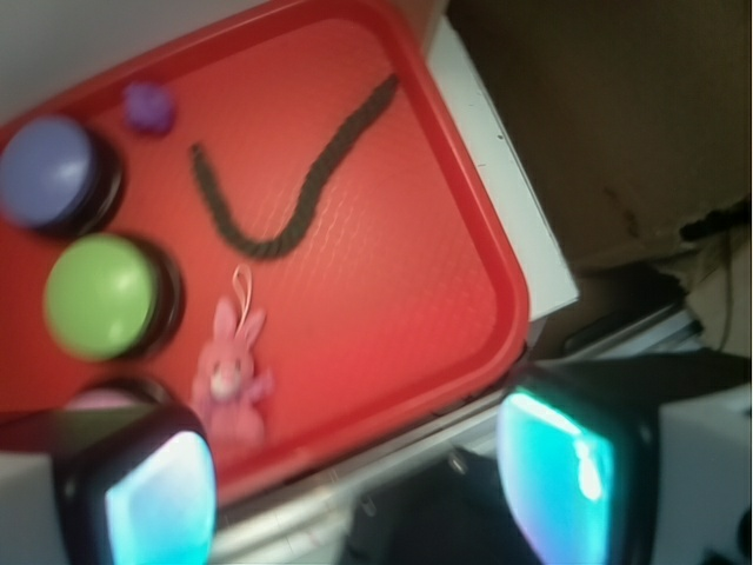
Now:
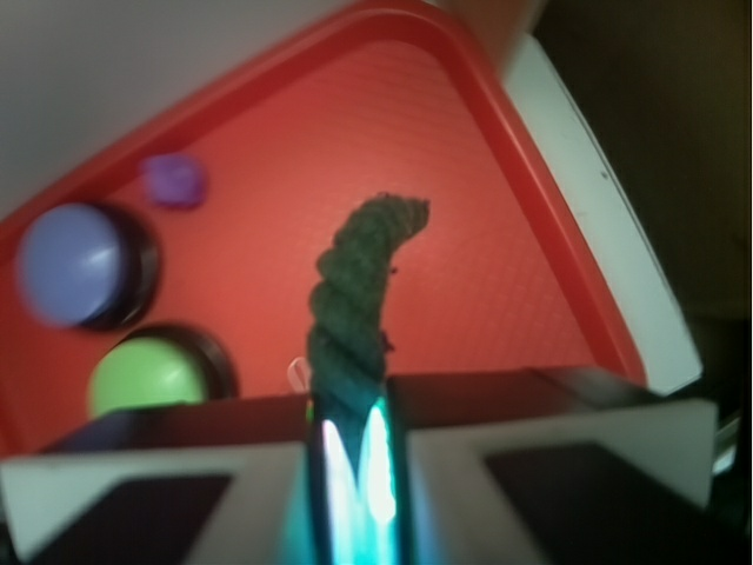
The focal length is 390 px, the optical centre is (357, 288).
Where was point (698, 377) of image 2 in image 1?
[575, 299]
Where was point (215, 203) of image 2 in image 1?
[181, 133]
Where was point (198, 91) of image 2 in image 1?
[177, 40]
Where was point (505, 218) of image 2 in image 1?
[421, 164]
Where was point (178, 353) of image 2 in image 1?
[134, 250]
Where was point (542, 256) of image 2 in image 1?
[449, 195]
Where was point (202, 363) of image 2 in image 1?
[155, 262]
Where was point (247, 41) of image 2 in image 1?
[224, 4]
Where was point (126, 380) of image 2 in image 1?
[84, 271]
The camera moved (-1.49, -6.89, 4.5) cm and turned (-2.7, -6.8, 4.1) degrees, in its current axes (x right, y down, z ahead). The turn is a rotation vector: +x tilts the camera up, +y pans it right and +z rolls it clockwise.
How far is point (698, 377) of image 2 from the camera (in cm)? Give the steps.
Match in image 1: (575, 299)
Lens distortion: too large to triangulate
Depth ≈ 21.4 cm
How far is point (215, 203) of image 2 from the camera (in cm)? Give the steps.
Match in image 1: (181, 133)
Lens distortion: small
Corrected for the turn = (181, 133) rotated by (2.7, 6.8, -4.1) degrees = (221, 130)
Parallax in y = 130 - 203 = -73 px
Pixels from centre = 130 - 288 = -158 px
Depth = (focal length × move down - pixels from centre × move ahead) / parallax = (390 × (-6.89) - (-158) × 4.5) / (-73) = (-2687.1 - (-711)) / (-73) = -1976.1 / (-73) = 27.1 cm
